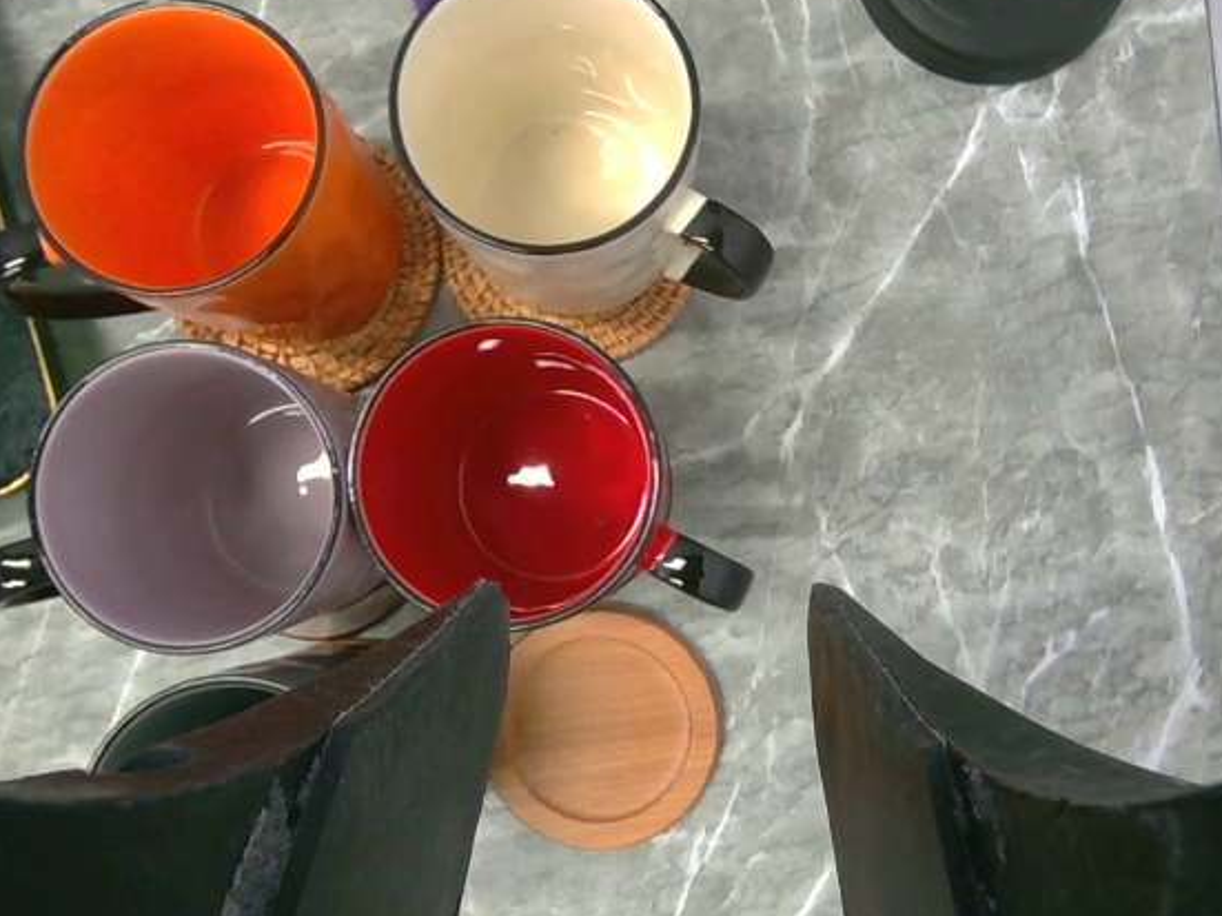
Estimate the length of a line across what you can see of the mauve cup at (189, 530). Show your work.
Physical size ≈ 8.7 cm
Opposite edges: (155, 650), (241, 354)
Size in the image = √((241 − 155)² + (650 − 354)²) = 308 px
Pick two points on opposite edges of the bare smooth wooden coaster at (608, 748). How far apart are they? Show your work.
Physical size ≈ 8.9 cm
Opposite edges: (590, 849), (631, 613)
Size in the image = √((631 − 590)² + (849 − 613)²) = 240 px
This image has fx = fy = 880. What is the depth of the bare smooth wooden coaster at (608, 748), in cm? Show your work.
Depth = focal length × physical size ÷ size in the image = 880 × 8.9 ÷ 240 = 32.6 cm
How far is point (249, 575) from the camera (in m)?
0.32
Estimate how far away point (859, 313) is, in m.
0.34
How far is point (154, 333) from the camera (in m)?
0.34
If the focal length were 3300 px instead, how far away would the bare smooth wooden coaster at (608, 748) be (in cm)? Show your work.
Depth = focal length × physical size ÷ size in the image = 3300 × 8.9 ÷ 240 = 122.4 cm
